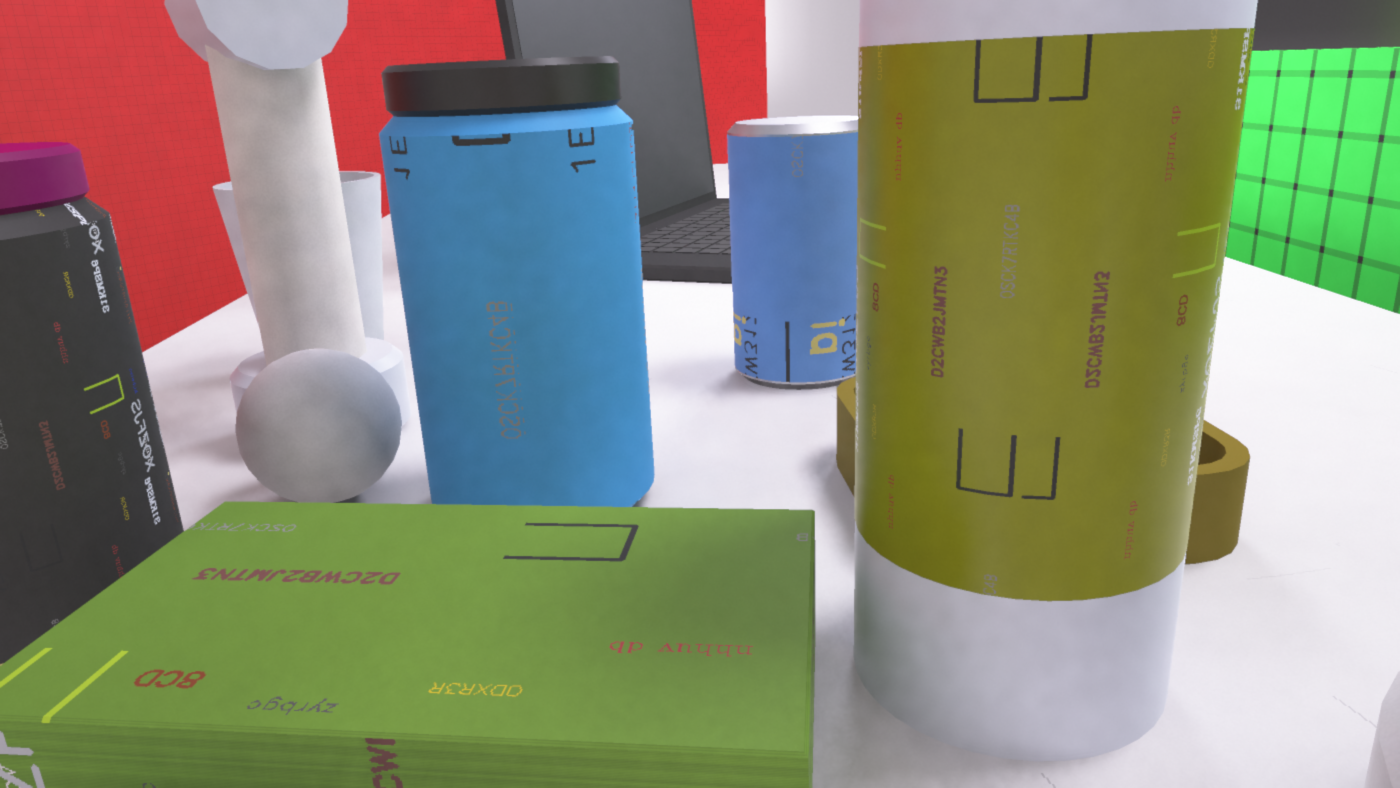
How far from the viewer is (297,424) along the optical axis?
33.0 centimetres

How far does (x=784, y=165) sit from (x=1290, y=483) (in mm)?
231

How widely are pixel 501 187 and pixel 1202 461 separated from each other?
23.7 centimetres

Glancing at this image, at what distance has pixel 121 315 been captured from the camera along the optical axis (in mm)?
277

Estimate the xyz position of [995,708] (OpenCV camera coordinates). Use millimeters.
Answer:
(64, 68, 212)

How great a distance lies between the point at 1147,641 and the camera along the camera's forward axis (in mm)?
211

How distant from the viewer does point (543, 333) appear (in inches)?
11.79

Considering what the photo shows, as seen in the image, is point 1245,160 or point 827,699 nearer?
point 827,699

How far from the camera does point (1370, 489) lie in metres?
0.336

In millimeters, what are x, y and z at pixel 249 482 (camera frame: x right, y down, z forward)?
(-177, 35, 384)

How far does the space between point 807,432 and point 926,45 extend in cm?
24.3

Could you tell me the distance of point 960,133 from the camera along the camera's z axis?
180 millimetres

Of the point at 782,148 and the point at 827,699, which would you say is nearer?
the point at 827,699

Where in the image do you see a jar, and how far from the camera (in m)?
(521,279), 0.293 m

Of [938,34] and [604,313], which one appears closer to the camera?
[938,34]

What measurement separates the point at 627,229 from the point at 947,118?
0.491 feet

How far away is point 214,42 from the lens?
359mm

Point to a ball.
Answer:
[318, 426]

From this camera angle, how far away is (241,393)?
40.1cm
